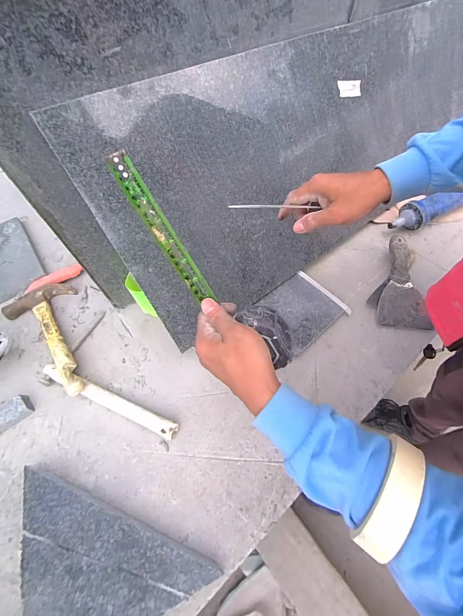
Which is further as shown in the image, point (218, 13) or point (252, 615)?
point (252, 615)

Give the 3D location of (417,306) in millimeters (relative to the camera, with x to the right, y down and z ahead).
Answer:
(343, -7, 500)

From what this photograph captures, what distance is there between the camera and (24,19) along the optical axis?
0.815 ft

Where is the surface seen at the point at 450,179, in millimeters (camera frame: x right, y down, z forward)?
(261, -154, 302)

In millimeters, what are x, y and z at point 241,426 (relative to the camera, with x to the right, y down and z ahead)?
(19, 173, 455)

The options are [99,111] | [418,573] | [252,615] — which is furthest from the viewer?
[252,615]

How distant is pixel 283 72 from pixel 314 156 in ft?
0.458

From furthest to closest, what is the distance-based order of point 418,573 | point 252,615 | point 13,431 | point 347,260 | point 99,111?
point 252,615, point 347,260, point 13,431, point 99,111, point 418,573

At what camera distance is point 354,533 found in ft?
0.838

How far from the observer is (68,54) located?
0.918 feet

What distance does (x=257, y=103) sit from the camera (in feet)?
1.271

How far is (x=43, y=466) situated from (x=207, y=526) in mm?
255

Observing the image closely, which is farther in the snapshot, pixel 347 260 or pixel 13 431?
pixel 347 260

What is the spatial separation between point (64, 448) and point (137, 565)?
0.636ft

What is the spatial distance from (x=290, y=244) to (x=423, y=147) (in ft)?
0.839

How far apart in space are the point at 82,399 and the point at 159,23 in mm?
542

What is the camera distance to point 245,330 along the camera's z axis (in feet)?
1.007

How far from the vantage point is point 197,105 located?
352 millimetres

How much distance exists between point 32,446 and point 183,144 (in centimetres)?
49.9

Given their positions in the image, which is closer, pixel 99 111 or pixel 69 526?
pixel 99 111

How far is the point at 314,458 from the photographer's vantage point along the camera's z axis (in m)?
0.258

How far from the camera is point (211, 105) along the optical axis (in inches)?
14.17

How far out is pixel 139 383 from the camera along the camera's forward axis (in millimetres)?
511
